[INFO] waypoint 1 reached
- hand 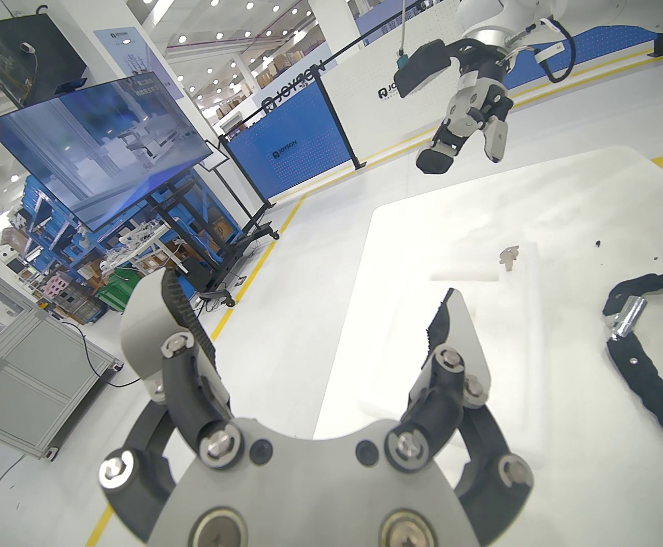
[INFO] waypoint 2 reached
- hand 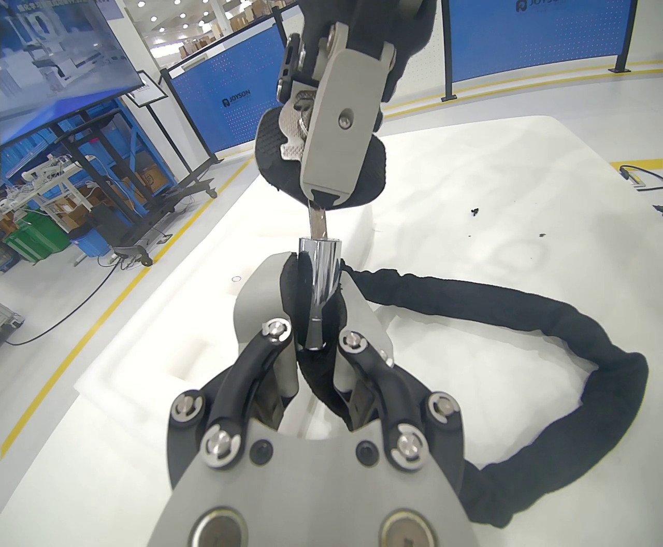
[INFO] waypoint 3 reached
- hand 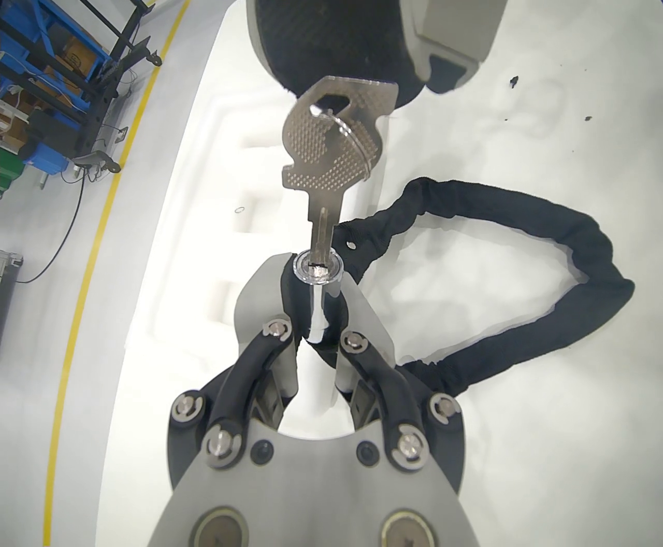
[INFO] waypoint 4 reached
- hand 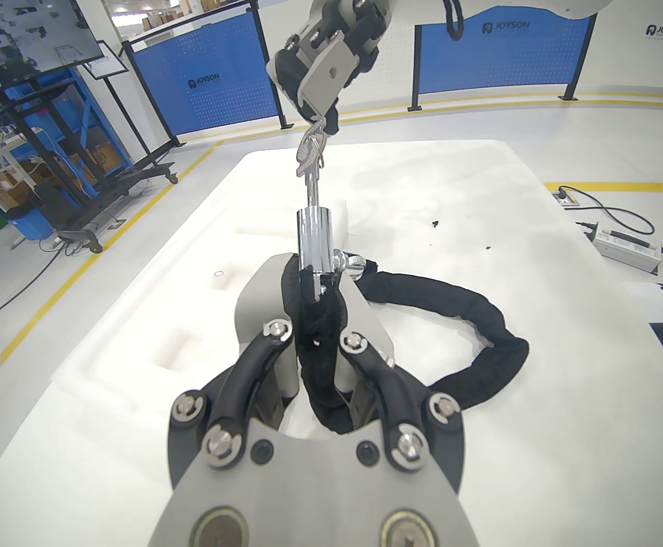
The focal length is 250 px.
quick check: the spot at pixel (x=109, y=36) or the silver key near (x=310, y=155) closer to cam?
silver key near (x=310, y=155)
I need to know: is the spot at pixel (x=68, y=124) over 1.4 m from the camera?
Yes.
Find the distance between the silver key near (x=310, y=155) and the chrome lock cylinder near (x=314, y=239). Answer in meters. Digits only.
0.05
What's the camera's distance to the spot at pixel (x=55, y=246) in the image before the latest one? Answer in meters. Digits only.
1.76
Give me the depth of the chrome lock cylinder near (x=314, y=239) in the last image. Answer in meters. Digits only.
0.13
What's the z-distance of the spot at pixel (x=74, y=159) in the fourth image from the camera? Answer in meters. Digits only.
1.97
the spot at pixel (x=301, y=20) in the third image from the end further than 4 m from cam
No.
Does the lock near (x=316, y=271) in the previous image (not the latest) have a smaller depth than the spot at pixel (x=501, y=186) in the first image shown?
Yes.
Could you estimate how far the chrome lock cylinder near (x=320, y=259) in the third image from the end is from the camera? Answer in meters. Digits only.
0.11
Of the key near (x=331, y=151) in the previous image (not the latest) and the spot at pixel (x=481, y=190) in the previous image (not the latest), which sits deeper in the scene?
spot at pixel (x=481, y=190) in the previous image (not the latest)
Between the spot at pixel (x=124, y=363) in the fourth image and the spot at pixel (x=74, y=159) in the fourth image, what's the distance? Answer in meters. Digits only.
2.82
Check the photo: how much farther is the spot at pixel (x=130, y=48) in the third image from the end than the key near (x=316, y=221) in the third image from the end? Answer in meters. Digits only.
2.21
